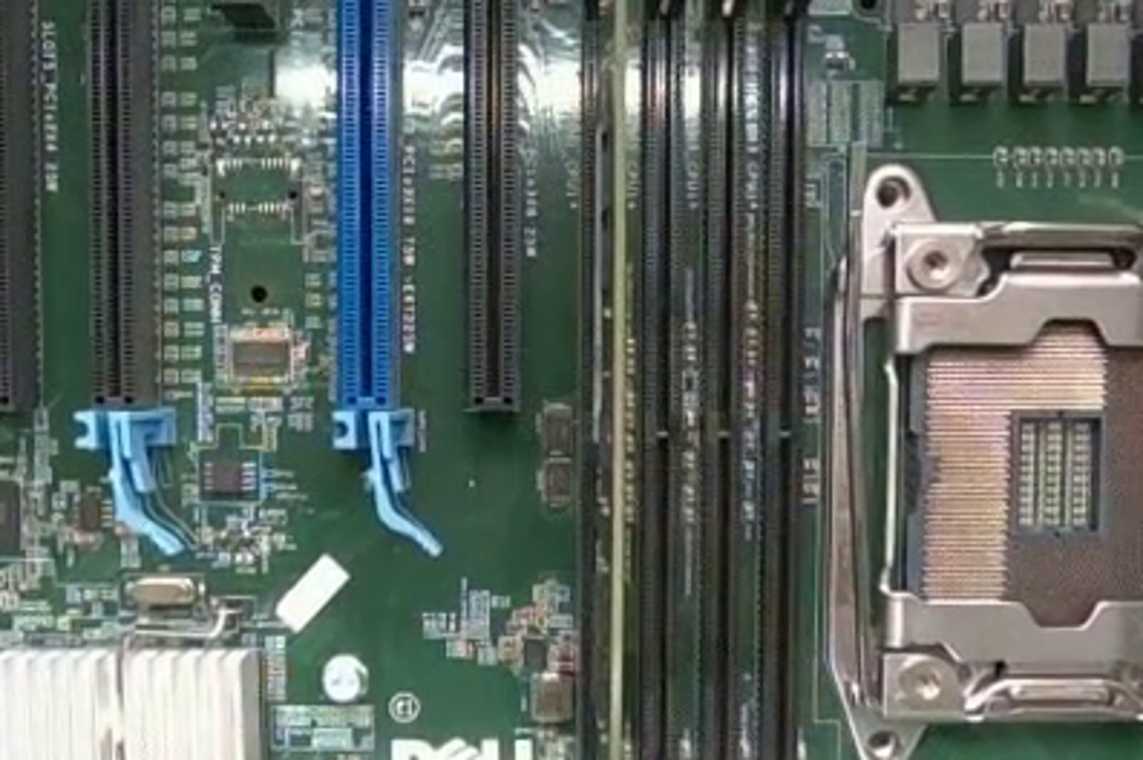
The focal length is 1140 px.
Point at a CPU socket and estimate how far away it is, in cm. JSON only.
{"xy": [1058, 387], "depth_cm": 19.2}
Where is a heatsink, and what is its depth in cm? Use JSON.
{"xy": [119, 752], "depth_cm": 18.9}
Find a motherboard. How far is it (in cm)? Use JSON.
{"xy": [617, 266], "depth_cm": 19.0}
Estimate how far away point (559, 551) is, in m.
0.20
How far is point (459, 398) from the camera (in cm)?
19.3
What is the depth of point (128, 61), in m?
0.18
